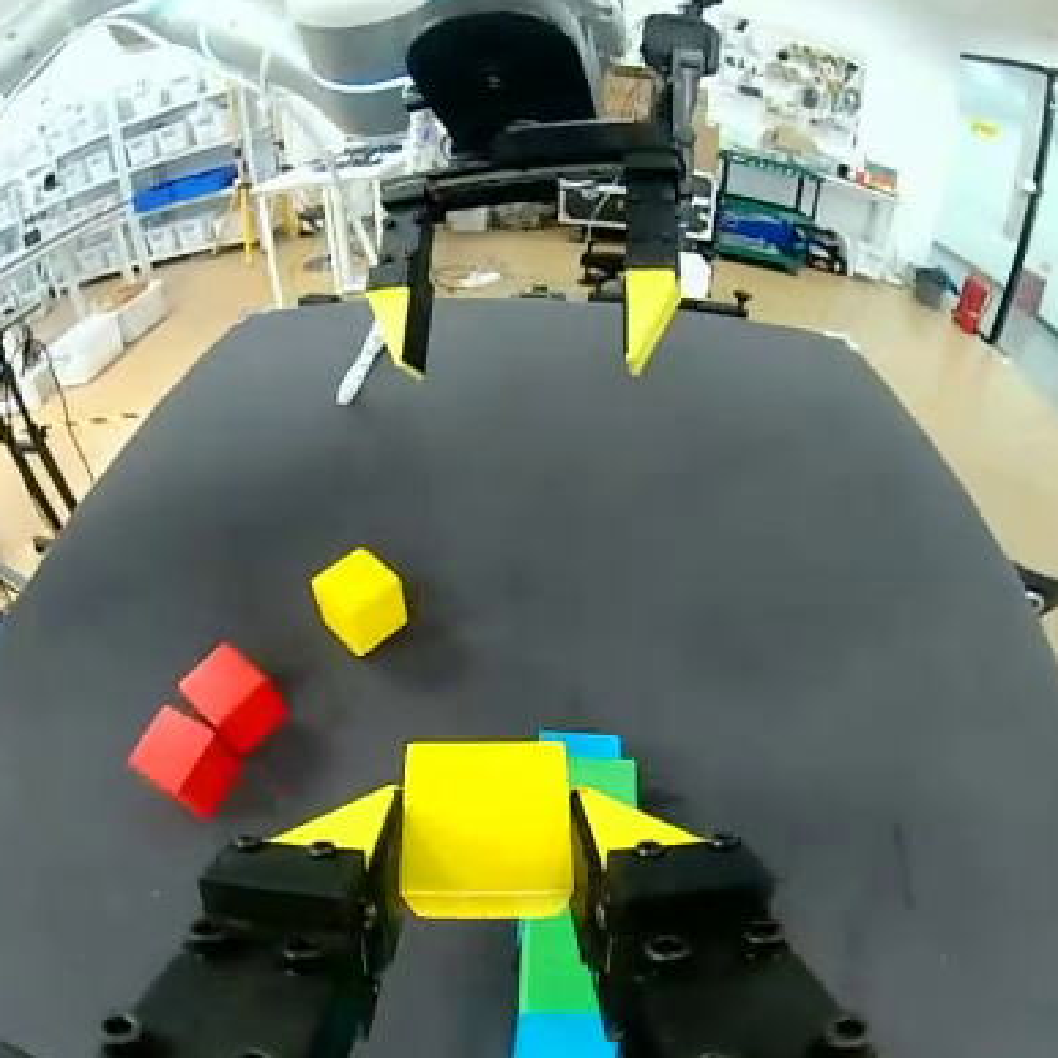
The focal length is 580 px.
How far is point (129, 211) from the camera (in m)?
2.865
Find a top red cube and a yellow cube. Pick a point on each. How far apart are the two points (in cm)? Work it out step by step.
Top red cube: pixel (225, 687), depth ≈ 21.3 cm
Yellow cube: pixel (359, 591), depth ≈ 24.7 cm
Difference across the image ≈ 6.3 cm
Depth difference = 24.7 − 21.3 = 3.4 cm
Total distance = √(difference across the image² + depth difference²) = √(6.3² + 3.4²) = 7.2 cm
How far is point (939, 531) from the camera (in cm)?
31.9
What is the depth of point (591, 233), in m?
3.119
